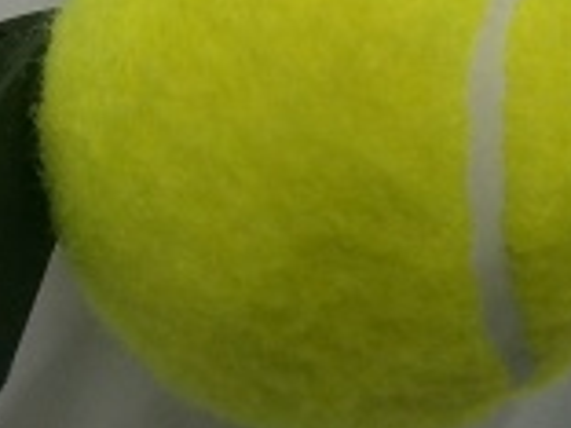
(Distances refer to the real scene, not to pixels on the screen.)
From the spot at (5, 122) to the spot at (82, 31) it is 2.3 cm.
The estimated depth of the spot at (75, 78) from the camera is 6.7 cm.
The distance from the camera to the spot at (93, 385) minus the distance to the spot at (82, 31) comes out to 4.6 cm.
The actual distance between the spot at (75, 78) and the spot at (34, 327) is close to 5.6 cm.
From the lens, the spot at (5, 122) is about 8.5 cm away.
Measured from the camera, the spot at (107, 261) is 6.9 cm away.
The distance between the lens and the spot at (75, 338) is 11.4 cm.
